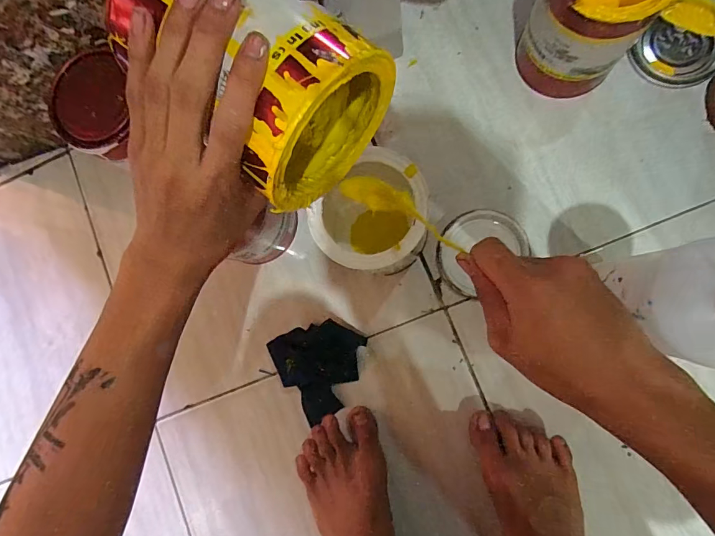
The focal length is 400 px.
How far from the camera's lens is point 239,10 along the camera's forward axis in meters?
0.199

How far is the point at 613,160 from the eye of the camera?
0.457 metres

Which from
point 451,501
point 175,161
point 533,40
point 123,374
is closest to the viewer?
point 175,161

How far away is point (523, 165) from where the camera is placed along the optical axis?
47.1 centimetres

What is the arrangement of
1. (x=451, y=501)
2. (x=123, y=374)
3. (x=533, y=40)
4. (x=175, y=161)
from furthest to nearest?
1. (x=451, y=501)
2. (x=533, y=40)
3. (x=123, y=374)
4. (x=175, y=161)

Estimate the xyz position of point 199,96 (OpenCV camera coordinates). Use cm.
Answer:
(-7.9, -8.6, 20.2)

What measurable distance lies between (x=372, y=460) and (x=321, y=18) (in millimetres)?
421

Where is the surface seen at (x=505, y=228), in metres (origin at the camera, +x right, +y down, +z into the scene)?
(0.170, -0.045, 0.459)

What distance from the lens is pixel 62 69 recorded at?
0.412m

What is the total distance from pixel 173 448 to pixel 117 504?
0.838 ft

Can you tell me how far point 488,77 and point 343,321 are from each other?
34.5 cm

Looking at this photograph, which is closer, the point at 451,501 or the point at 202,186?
the point at 202,186

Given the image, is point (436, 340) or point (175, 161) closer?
point (175, 161)

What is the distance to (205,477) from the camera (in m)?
0.503

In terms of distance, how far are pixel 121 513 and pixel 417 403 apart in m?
0.310

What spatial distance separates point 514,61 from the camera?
48.2 centimetres

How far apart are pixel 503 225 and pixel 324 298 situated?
23.0 cm

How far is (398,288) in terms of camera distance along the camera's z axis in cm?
48.7

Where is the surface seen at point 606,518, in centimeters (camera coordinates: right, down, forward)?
(27.3, 27.4, 43.8)

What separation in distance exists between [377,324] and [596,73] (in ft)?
1.178

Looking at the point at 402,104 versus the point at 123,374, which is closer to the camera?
the point at 123,374

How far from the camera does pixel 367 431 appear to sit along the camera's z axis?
45.9 centimetres

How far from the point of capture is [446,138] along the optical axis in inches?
19.22
